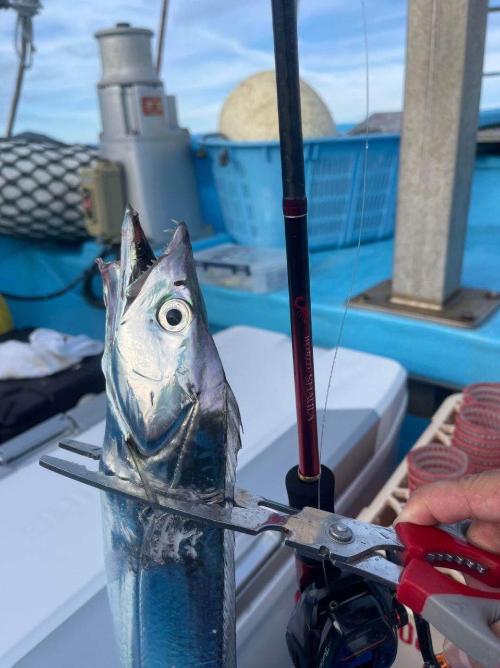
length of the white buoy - 1 foot.
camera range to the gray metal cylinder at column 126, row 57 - 7 feet.
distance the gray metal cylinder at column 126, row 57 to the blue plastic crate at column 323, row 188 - 2 feet.
